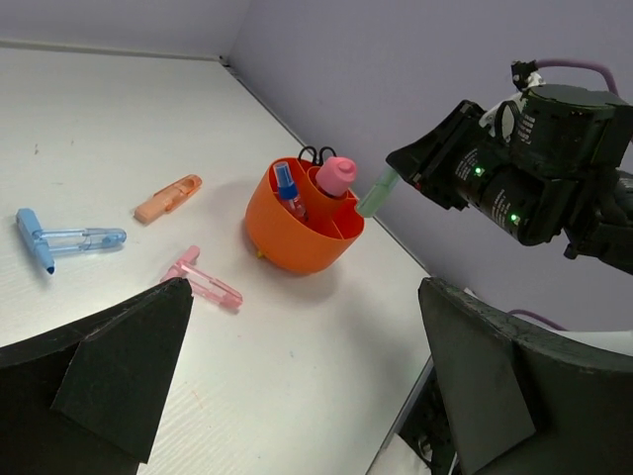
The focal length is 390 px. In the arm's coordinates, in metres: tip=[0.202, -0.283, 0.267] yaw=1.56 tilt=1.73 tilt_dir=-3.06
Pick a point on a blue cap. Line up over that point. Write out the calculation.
Blue cap: at (287, 187)
Spot straight below the gripper: below the image
Offset right in the image ≈ 0.039 m
Offset up in the image ≈ 0.275 m
Image right, in the arm's axes = (cos(yaw), sin(yaw)) = (cos(1.56), sin(1.56)) = (0.011, 1.000)
Image up, in the arm's axes = (-sin(yaw), cos(yaw)) = (-1.000, 0.011)
Move = offset right · image right + offset up · image up = 0.039 · (0.011, 1.000) + 0.275 · (-1.000, 0.011) = (-0.275, 0.042) m
Target = tip + move = (0.202, -0.283) + (-0.275, 0.042) = (-0.073, -0.241) m
Length of the move = √((-0.275)² + 0.042²) = 0.278 m
Lined up before moving (within 0.02 m)? 0.278 ≥ 0.02, so no
